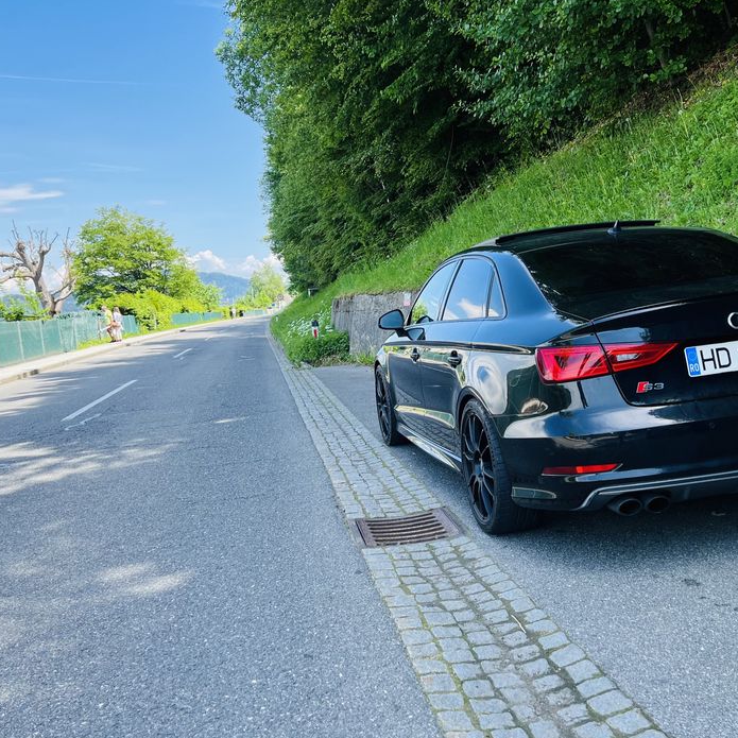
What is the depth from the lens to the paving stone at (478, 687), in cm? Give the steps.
Edges: (461, 688), (493, 689)
Physical size across the line of sight ≈ 11.3 cm
Size in pixels = √((493 - 461)² + (689 - 688)²) = 32 px
Focal length ≈ 720 px
Distance from the camera = focal length · physical size / size in pixels = 720 · 11.3 / 32 = 254.3 cm
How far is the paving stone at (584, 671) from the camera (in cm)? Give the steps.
Edges: (569, 676), (596, 666)
Physical size across the line of sight ≈ 10.5 cm
Size in pixels = √((596 - 569)² + (676 - 666)²) = 29 px
Distance from the camera = focal length · physical size / size in pixels = 720 · 10.5 / 29 = 260.7 cm
